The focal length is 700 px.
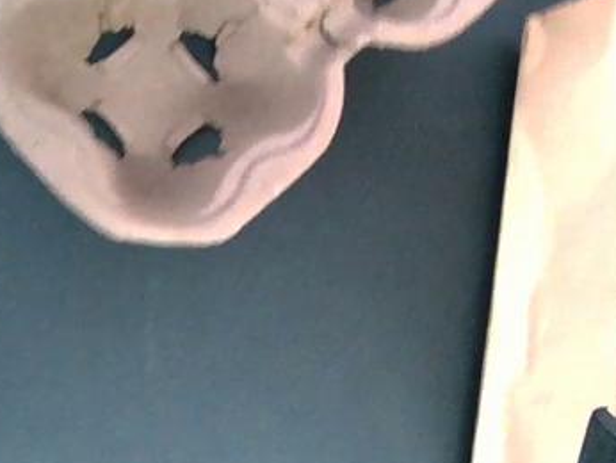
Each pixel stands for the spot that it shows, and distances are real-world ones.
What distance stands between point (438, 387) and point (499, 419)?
0.026 meters

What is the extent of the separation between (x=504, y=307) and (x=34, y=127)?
0.616 feet

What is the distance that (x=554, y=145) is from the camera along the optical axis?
0.276 metres

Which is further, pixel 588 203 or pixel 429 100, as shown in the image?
pixel 429 100

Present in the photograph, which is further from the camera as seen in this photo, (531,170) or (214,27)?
(531,170)

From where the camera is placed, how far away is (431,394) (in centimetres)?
28.5

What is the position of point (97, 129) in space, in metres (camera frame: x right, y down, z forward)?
(-0.076, -0.037, 0.246)

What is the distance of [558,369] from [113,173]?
16.9 cm

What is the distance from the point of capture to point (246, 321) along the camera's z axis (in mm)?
261

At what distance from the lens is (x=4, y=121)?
0.193m

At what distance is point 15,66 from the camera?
20.3cm

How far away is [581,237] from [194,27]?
16.1 centimetres

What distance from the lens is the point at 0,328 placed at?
231 mm

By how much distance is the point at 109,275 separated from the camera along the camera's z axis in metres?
0.245

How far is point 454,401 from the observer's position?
288mm

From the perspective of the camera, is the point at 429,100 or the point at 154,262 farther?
the point at 429,100

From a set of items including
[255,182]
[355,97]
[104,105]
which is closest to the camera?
[255,182]

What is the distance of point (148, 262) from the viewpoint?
0.250 meters

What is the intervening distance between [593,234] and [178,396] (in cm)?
15.8

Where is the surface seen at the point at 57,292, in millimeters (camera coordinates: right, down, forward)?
(-87, 21, 238)

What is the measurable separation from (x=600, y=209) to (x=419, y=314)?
3.10 inches

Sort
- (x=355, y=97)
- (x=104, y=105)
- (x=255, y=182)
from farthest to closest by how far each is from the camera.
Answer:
1. (x=355, y=97)
2. (x=104, y=105)
3. (x=255, y=182)

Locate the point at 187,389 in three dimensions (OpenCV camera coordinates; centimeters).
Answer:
(-4.3, 5.7, 25.1)
